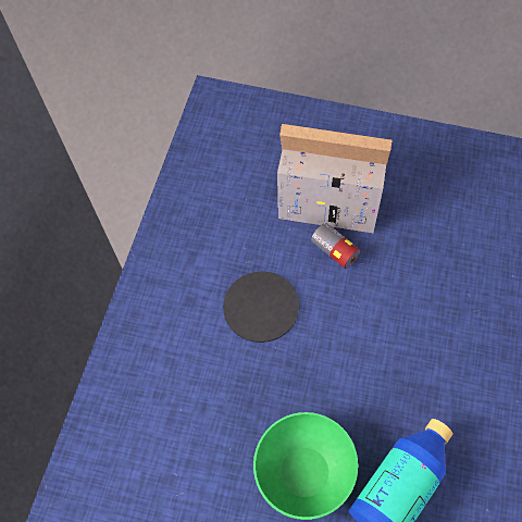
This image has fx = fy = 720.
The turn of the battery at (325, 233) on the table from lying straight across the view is 44°.
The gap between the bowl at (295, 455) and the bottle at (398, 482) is 0.4 inches.
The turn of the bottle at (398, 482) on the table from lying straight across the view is 51°.
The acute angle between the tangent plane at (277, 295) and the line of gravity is 90°.
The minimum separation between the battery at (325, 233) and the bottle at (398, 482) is 9.1 inches.
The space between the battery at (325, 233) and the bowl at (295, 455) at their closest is 8.4 inches.
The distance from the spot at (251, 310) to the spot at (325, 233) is 5.6 inches.
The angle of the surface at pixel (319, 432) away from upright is 36°.
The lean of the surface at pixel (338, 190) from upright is 0°.
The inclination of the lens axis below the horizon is 63°.
